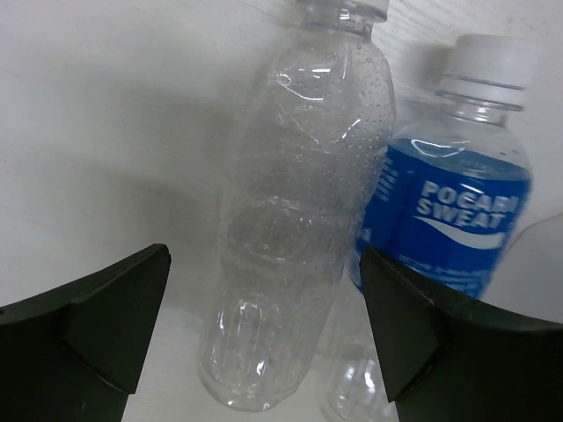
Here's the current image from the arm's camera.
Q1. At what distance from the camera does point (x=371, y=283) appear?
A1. 13.1cm

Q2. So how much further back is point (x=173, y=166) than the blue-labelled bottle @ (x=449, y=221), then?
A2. 5.1cm

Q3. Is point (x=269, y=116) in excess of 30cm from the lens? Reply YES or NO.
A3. NO

